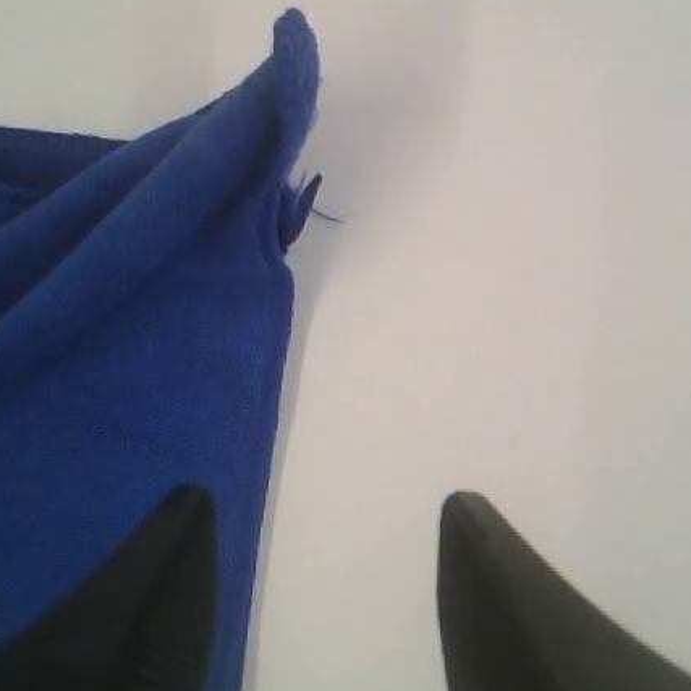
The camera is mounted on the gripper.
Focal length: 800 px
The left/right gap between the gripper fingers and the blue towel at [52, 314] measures 8 centimetres to the left.
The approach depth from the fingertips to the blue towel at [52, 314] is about 12 centimetres.
